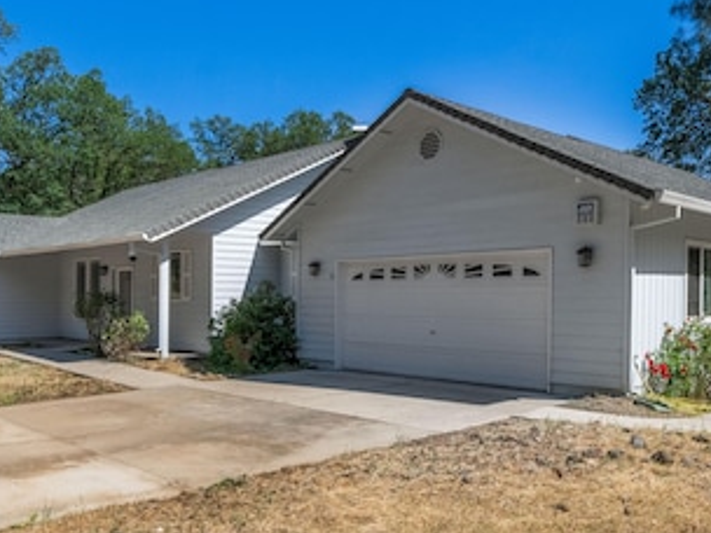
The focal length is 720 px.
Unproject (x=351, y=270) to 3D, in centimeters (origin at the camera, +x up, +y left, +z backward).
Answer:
(-10, 4, -1352)

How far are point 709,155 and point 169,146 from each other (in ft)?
88.2

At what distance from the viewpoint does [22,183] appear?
30.6 meters

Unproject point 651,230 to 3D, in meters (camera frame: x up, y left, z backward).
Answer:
(0.47, -4.01, -9.60)

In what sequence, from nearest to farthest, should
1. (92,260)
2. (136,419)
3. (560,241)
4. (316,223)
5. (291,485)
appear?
(291,485), (136,419), (560,241), (316,223), (92,260)

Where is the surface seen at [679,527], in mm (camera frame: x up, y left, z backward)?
(-1722, -2139, -4498)

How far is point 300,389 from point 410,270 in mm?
2861

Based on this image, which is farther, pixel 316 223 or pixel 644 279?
pixel 316 223

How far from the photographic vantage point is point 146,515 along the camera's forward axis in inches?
193

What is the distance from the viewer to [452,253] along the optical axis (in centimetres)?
1158

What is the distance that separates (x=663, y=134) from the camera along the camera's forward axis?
28368mm

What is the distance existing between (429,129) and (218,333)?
19.8 ft

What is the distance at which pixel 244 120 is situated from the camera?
47628 mm

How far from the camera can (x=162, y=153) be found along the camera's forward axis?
39.2 meters

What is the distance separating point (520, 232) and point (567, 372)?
2.18 meters

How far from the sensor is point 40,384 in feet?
38.8

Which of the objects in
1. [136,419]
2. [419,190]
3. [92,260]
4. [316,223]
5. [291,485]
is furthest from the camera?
[92,260]

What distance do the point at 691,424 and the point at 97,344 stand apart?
42.2 feet

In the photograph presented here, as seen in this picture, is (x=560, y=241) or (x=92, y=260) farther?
(x=92, y=260)

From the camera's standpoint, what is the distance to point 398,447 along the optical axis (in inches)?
270

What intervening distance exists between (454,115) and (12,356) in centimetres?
1167

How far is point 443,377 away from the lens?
11808mm
